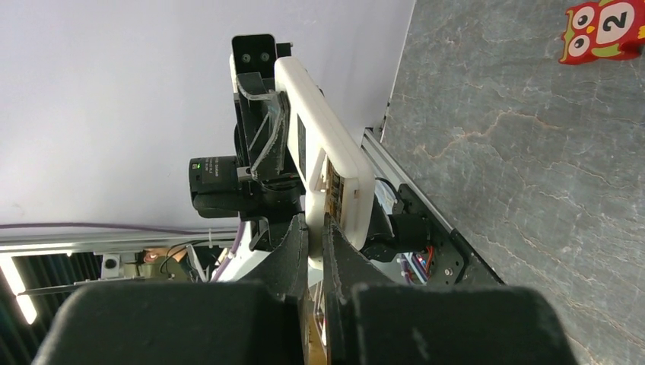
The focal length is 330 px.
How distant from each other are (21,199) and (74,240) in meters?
0.129

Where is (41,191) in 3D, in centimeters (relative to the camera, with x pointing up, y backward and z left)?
(-1.7, -66.5, 57.1)

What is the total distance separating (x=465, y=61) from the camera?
17.57 inches

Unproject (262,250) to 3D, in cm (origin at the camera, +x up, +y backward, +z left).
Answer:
(-8.5, -41.4, 7.4)

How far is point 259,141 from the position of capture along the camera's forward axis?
0.247 m

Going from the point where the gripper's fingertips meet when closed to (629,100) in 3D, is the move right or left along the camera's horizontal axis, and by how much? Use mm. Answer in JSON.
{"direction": "right", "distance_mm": 254}

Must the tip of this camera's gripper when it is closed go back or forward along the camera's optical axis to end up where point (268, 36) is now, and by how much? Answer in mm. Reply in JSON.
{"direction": "forward", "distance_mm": 162}

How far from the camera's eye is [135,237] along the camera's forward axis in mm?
757

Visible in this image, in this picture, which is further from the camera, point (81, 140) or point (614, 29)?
point (81, 140)

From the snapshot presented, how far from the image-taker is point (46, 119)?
23.42 inches

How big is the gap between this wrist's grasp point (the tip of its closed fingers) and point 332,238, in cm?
4.0

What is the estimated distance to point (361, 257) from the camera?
3.70 inches

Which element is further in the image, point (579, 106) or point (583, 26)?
point (579, 106)

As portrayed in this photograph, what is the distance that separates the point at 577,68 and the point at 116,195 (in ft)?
2.644

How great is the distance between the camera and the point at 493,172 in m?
0.403

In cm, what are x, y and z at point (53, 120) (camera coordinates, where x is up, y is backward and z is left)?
(11.5, -59.9, 49.2)

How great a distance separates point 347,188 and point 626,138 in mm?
280

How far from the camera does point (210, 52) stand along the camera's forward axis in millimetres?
603

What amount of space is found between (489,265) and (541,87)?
8.49 inches

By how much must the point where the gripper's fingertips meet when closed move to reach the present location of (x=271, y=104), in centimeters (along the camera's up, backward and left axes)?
(6.8, -6.1, 3.1)

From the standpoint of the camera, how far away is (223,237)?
0.814 meters

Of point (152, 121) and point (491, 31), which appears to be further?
point (152, 121)

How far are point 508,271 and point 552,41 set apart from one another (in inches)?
9.93

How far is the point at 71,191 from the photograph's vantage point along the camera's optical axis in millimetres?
681

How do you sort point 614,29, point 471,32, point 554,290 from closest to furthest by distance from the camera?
1. point 614,29
2. point 554,290
3. point 471,32

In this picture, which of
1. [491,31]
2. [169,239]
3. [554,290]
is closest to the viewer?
[554,290]

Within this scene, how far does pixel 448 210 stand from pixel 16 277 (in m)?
3.712
